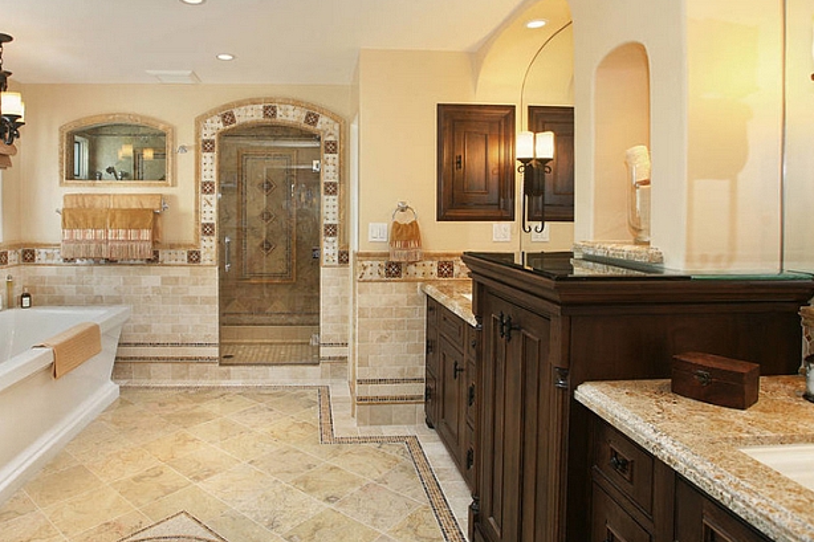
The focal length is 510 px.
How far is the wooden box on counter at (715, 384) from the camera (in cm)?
120.9
